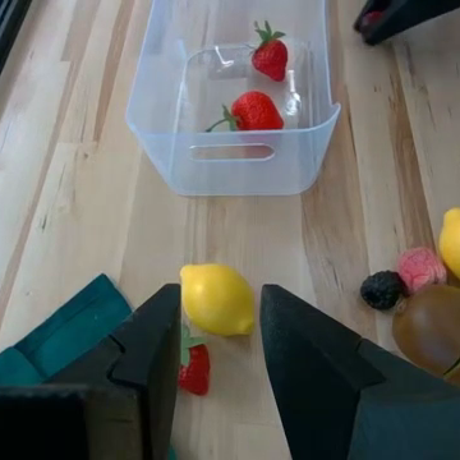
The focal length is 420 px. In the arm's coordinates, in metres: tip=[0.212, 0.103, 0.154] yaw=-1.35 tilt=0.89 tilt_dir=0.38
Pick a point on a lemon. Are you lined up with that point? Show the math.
Lemon: pixel (217, 293)
Spot straight below the gripper: (263, 401)
Error right in the image: about -0.021 m
Error up in the image: about 0.060 m
Image right, in the arm's axes = (cos(yaw), sin(yaw)) = (cos(-1.35), sin(-1.35)) = (0.219, -0.976)
Image up, in the arm's axes = (-sin(yaw), cos(yaw)) = (0.976, 0.219)
Move = error right * image right + error up * image up = -0.021 * (0.219, -0.976) + 0.060 * (0.976, 0.219) = (0.054, 0.034) m
New position = tip + move = (0.212, 0.103) + (0.054, 0.034) = (0.266, 0.137) m
Distance to move = sqrt(0.054^2 + 0.034^2) = 0.064 m
Lined up (within 0.02 m)? 0.064 >= 0.02, so no
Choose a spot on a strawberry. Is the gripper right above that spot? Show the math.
Strawberry: pixel (268, 59)
Spot straight below the gripper: (263, 401)
Error right in the image: about 0.032 m
Error up in the image: about 0.278 m
Image right, in the arm's axes = (cos(yaw), sin(yaw)) = (cos(-1.35), sin(-1.35)) = (0.219, -0.976)
Image up, in the arm's axes = (-sin(yaw), cos(yaw)) = (0.976, 0.219)
Move = error right * image right + error up * image up = 0.032 * (0.219, -0.976) + 0.278 * (0.976, 0.219) = (0.278, 0.030) m
New position = tip + move = (0.212, 0.103) + (0.278, 0.030) = (0.490, 0.133) m
Distance to move = sqrt(0.278^2 + 0.030^2) = 0.280 m
Lined up (within 0.02 m)? 0.280 >= 0.02, so no
